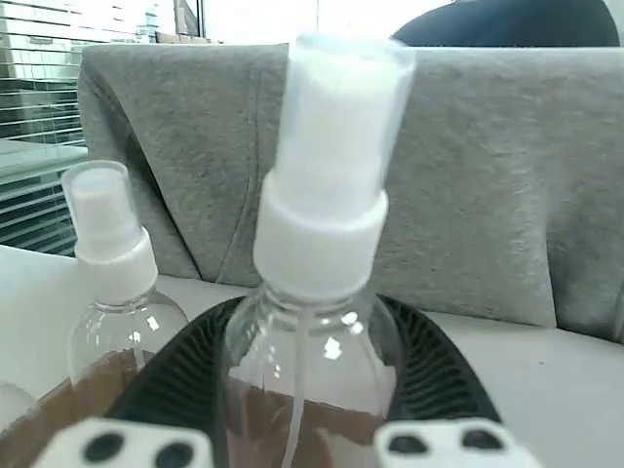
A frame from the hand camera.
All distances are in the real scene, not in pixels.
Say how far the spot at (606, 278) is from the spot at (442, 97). 16.8 cm.
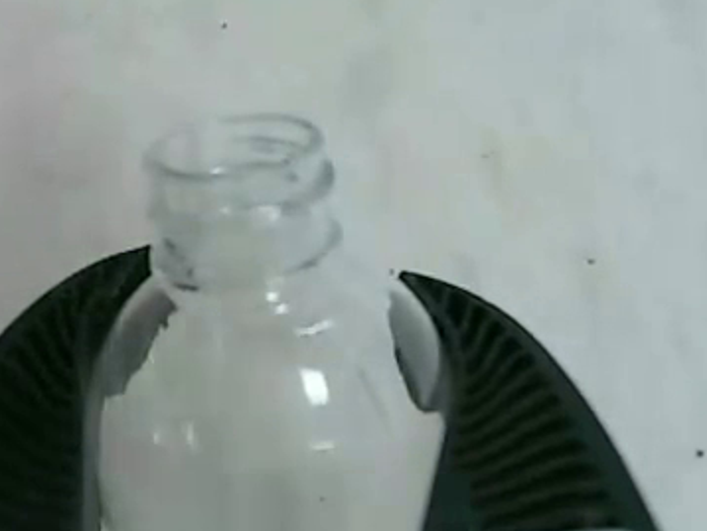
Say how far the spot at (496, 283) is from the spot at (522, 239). 1.1 cm.
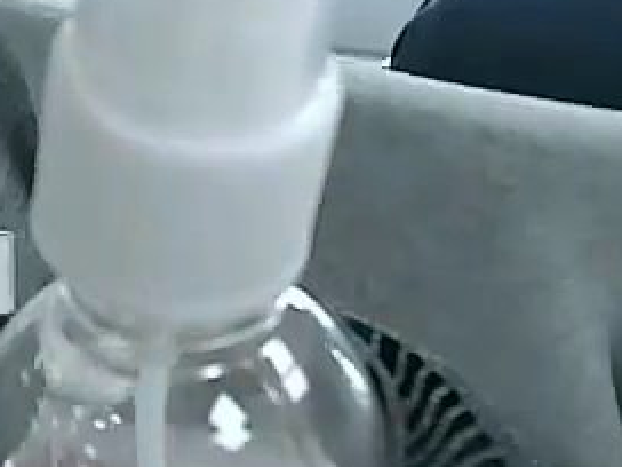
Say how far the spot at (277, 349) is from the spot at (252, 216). 1.8 cm.
